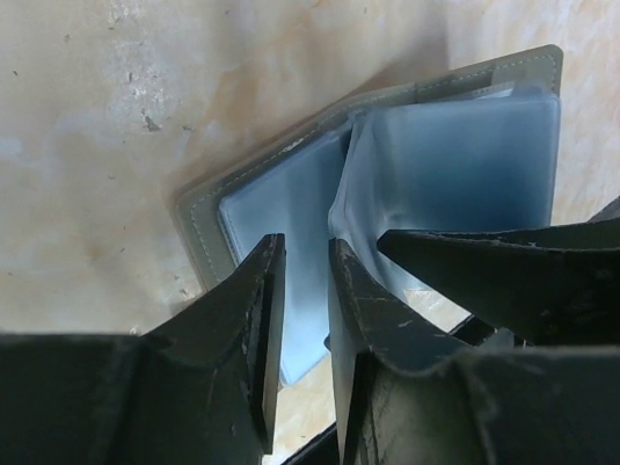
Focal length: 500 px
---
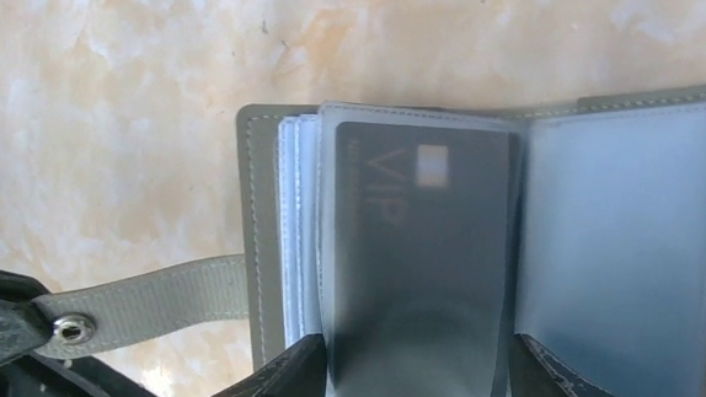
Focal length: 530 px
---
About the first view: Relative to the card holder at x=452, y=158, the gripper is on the left.
